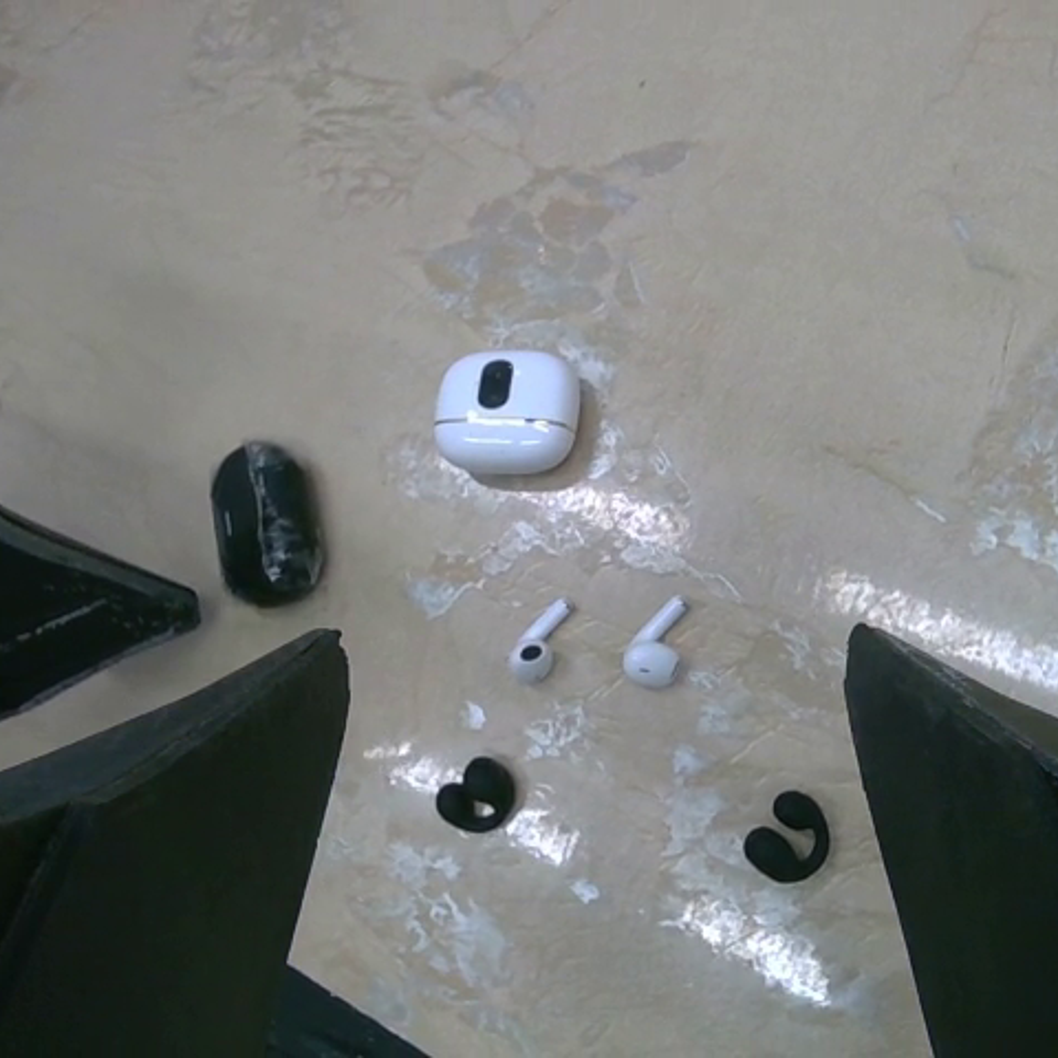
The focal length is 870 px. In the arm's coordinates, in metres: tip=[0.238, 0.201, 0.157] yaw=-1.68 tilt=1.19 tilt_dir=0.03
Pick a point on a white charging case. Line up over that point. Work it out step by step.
White charging case: at (508, 402)
Going straight down, the gripper lands at: (737, 717)
Gap right in the image ≈ -0.070 m
Gap up in the image ≈ 0.107 m
Image right, in the arm's axes = (cos(yaw), sin(yaw)) = (cos(-1.68), sin(-1.68)) = (-0.109, -0.994)
Image up, in the arm's axes = (-sin(yaw), cos(yaw)) = (0.994, -0.109)
Move = gap right × image right + gap up × image up = -0.070 × (-0.109, -0.994) + 0.107 × (0.994, -0.109) = (0.114, 0.058) m
Goal = tip + move = (0.238, 0.201) + (0.114, 0.058) = (0.352, 0.259) m
Length of the move = √(0.114² + 0.058²) = 0.128 m
Lined up before the move (within 0.02 m)? 0.128 ≥ 0.02, so no
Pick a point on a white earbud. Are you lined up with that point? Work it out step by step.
White earbud: at (651, 662)
Going straight down, the gripper lands at: (737, 717)
Gap right in the image ≈ -0.025 m
Gap up in the image ≈ 0.017 m
Image right, in the arm's axes = (cos(yaw), sin(yaw)) = (cos(-1.68), sin(-1.68)) = (-0.109, -0.994)
Image up, in the arm's axes = (-sin(yaw), cos(yaw)) = (0.994, -0.109)
Move = gap right × image right + gap up × image up = -0.025 × (-0.109, -0.994) + 0.017 × (0.994, -0.109) = (0.020, 0.023) m
Goal = tip + move = (0.238, 0.201) + (0.020, 0.023) = (0.258, 0.224) m
Length of the move = √(0.020² + 0.023²) = 0.030 m
Lined up (within 0.02 m)? 0.030 ≥ 0.02, so no
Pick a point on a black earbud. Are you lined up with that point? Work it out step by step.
Black earbud: at (488, 783)
Going straight down, the gripper lands at: (737, 717)
Gap right in the image ≈ -0.083 m
Gap up in the image ≈ -0.020 m
Image right, in the arm's axes = (cos(yaw), sin(yaw)) = (cos(-1.68), sin(-1.68)) = (-0.109, -0.994)
Image up, in the arm's axes = (-sin(yaw), cos(yaw)) = (0.994, -0.109)
Move = gap right × image right + gap up × image up = -0.083 × (-0.109, -0.994) + (-0.020) × (0.994, -0.109) = (-0.011, 0.085) m
Goal = tip + move = (0.238, 0.201) + (-0.011, 0.085) = (0.227, 0.286) m
Length of the move = √((-0.011)² + 0.085²) = 0.086 m
Lined up (within 0.02 m)? 0.086 ≥ 0.02, so no
